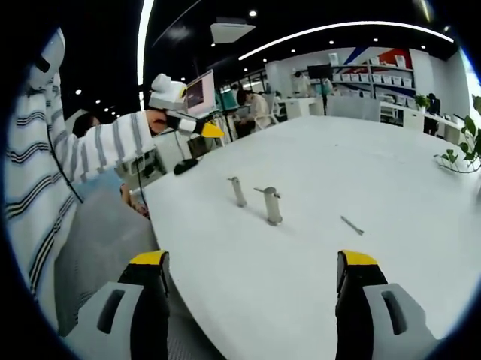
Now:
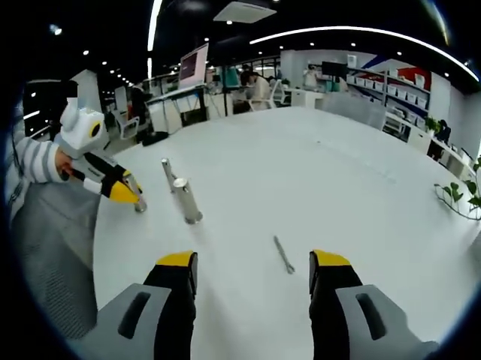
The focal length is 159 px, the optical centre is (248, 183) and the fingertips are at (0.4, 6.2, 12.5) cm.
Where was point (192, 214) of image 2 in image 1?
[276, 217]
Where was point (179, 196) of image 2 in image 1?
[266, 202]
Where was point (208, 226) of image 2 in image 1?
[290, 224]
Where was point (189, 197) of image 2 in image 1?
[275, 202]
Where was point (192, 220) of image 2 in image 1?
[275, 223]
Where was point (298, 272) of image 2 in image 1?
[366, 233]
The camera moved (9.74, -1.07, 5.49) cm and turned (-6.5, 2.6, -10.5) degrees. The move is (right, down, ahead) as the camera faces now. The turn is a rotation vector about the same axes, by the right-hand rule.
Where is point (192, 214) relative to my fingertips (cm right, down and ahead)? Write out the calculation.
In image 1: (276, 217)
Lens distortion: small
With the camera's turn undone = (276, 217) rotated by (6.5, -2.6, 10.5) degrees = (263, 202)
Disparity in x = 263 - 192 = 71 px
Pixels from centre = 263 - 248 = 15 px
Depth = (focal length * move right - pixels from centre * move ahead) / disparity = (159 * 9.74 - 15 * 5.49) / 71 = (1548.66 - 82.35) / 71 = 1466.31 / 71 = 20.7 cm
Right of the camera ~ -7.8 cm
Down from the camera ~ 4.4 cm
From the fingertips = (right, down, depth) - fingertips = (-7.8, 4.4, 20.7) - (0.4, 6.2, 12.5) = (-8.2, -1.8, 8.2) cm
Would the fingertips close on that exact spot? no
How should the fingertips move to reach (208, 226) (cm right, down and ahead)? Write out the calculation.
In image 1: (290, 224)
Lens distortion: small
With the camera's turn undone = (290, 224) rotated by (6.5, -2.6, 10.5) degrees = (275, 211)
Disparity in x = 275 - 208 = 67 px
Pixels from centre = 275 - 248 = 27 px
Depth = (focal length * move right - pixels from centre * move ahead) / disparity = (159 * 9.74 - 27 * 5.49) / 67 = (1548.66 - 148.23) / 67 = 1400.43 / 67 = 20.9 cm
Right of the camera ~ -5.5 cm
Down from the camera ~ 6.0 cm
From the fingertips = (right, down, depth) - fingertips = (-5.5, 6.0, 20.9) - (0.4, 6.2, 12.5) = (-5.9, -0.2, 8.4) cm
Would the fingertips close on that exact spot? no
